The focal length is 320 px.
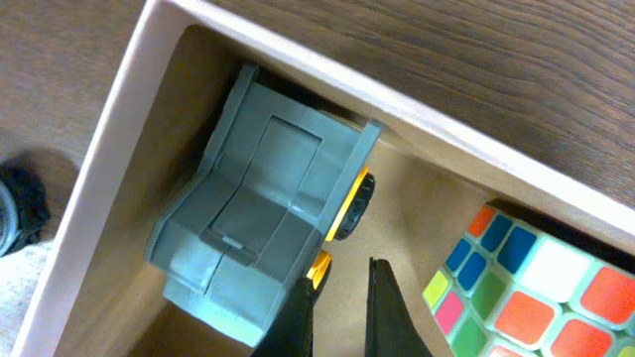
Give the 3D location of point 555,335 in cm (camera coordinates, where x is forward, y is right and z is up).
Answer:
(11.5, 8.7, -5.7)

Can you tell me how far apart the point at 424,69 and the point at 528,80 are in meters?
0.050

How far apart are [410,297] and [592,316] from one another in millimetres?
74

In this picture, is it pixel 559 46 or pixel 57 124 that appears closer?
pixel 559 46

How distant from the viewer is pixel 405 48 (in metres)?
0.157

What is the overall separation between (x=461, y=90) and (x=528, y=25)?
42 mm

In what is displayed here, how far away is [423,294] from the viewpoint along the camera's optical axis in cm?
16.7

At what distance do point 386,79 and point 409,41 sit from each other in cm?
2.1

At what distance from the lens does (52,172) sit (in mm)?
182

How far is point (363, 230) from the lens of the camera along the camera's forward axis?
0.546 ft

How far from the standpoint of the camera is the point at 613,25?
0.148 meters

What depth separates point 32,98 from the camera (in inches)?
7.03

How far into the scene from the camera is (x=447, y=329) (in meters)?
0.140

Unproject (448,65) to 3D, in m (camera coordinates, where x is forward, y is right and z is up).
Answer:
(0.156, 0.066, 0.054)

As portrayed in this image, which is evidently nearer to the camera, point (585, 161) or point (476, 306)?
point (476, 306)

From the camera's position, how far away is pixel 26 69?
0.582 feet

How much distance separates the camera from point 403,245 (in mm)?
166

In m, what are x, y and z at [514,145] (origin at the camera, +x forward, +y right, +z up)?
(0.157, 0.098, 0.016)

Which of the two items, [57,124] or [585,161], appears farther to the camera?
[57,124]

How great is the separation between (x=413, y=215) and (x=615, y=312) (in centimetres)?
8.1

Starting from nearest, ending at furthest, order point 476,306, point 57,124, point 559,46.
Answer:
1. point 476,306
2. point 559,46
3. point 57,124

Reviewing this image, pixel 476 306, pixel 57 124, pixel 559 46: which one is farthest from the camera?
pixel 57 124
